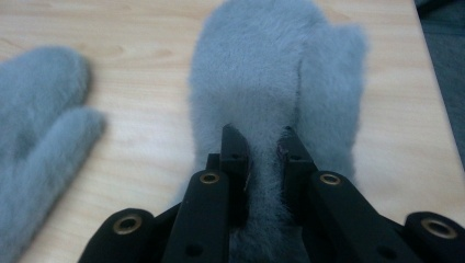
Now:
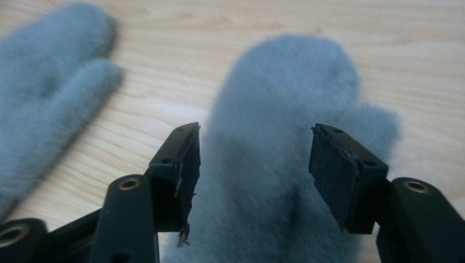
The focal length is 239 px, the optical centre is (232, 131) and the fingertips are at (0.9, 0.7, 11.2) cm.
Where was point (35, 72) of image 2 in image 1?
[5, 129]
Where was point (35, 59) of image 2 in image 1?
[3, 114]
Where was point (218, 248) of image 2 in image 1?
out of view
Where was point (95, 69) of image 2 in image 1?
[75, 118]
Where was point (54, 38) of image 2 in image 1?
[22, 87]
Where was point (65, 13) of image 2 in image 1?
[32, 57]
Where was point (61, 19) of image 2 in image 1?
[28, 64]
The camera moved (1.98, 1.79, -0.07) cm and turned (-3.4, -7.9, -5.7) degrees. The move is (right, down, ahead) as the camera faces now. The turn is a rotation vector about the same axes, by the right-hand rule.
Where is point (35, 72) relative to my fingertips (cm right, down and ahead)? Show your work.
Match in image 1: (5, 129)
Lens distortion: small
Without the rotation = (5, 129) rotated by (3.4, 7.9, 5.7) degrees = (62, 97)
Parallax in x = 62 − 35 = 27 px
Pixels from centre = 62 − 232 = -170 px
Depth = (focal length × move right − pixels from centre × move ahead) / parallax = (239 × 1.98 − (-170) × (-0.07)) / 27 = (473.22 − 11.9) / 27 = 461.32 / 27 = 17.1 cm
Right of the camera = (x − centre x) × depth / focal length = (35 − 232) × 17.1 / 239 = -14.1 cm
Down from the camera = (y − centre y) × depth / focal length = (72 − 131) × 17.1 / 239 = -4.2 cm
From the fingertips = (right, down, depth) − fingertips = (-14.1, -4.2, 17.1) − (0.9, 0.7, 11.2) = (-15.0, -4.9, 5.9) cm
If I closed now, would that point be between the fingertips? no
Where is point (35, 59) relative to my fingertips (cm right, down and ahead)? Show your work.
Match in image 1: (3, 114)
Lens distortion: small
Without the rotation = (3, 114) rotated by (3.4, 7.9, 5.7) degrees = (61, 83)
Parallax in x = 61 − 35 = 26 px
Pixels from centre = 61 − 232 = -171 px
Depth = (focal length × move right − pixels from centre × move ahead) / parallax = (239 × 1.98 − (-171) × (-0.07)) / 26 = (473.22 − 11.97) / 26 = 461.25 / 26 = 17.7 cm
Right of the camera = (x − centre x) × depth / focal length = (35 − 232) × 17.7 / 239 = -14.6 cm
Down from the camera = (y − centre y) × depth / focal length = (59 − 131) × 17.7 / 239 = -5.3 cm
From the fingertips = (right, down, depth) − fingertips = (-14.6, -5.3, 17.7) − (0.9, 0.7, 11.2) = (-15.5, -6.0, 6.5) cm
If I closed now, would that point be between the fingertips? no
